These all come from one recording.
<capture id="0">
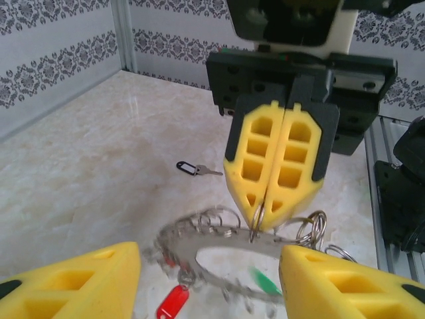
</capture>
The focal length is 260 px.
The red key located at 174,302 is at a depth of 0.314m.
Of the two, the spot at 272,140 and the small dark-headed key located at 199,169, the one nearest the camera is the spot at 272,140.
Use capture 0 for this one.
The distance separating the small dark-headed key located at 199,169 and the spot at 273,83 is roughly 0.355m.
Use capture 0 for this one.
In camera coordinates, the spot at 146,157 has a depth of 0.514m.
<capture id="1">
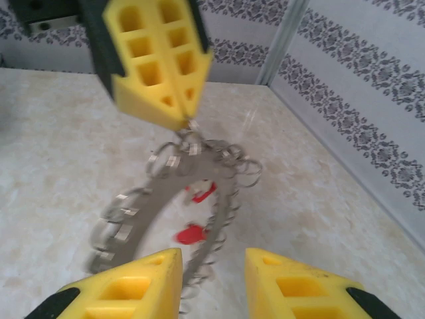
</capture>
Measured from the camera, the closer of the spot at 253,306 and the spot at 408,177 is the spot at 253,306.
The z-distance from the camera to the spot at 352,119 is 0.643m.
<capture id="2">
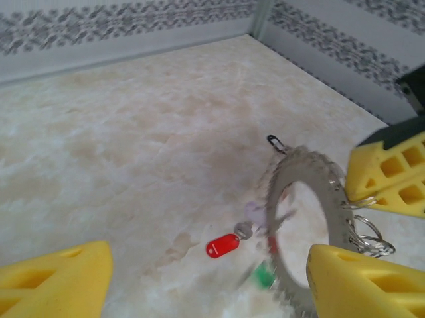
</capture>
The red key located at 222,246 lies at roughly 0.343m from the camera.
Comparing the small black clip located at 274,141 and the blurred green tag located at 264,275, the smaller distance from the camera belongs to the blurred green tag.
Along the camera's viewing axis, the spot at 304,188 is 0.443m out.
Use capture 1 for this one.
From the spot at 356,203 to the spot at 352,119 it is 0.223m.
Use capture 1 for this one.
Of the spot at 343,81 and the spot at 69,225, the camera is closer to the spot at 69,225.
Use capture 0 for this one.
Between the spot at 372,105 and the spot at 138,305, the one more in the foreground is the spot at 372,105.
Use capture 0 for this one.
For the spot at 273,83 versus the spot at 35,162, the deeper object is the spot at 35,162.
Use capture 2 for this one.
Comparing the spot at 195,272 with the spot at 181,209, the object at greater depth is the spot at 181,209.
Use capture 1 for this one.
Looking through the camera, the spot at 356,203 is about 0.540m away.
